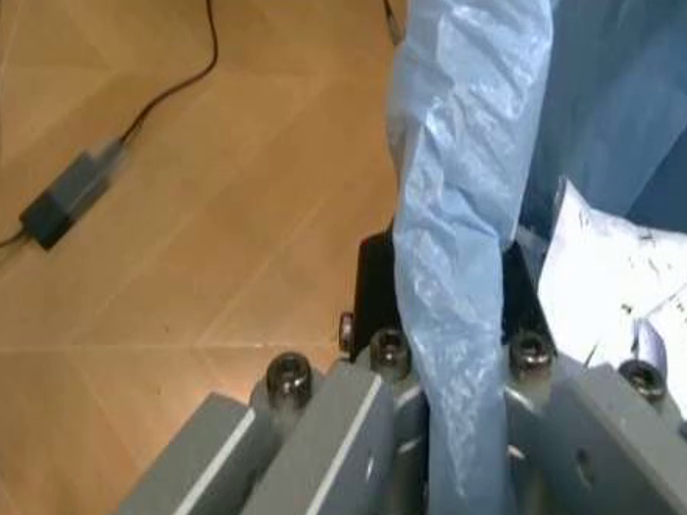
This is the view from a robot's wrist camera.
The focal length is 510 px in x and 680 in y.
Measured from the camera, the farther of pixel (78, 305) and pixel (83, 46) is pixel (83, 46).
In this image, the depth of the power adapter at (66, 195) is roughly 0.87 m.
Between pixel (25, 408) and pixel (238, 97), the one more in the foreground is pixel (25, 408).
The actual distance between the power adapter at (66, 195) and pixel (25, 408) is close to 0.25 m.
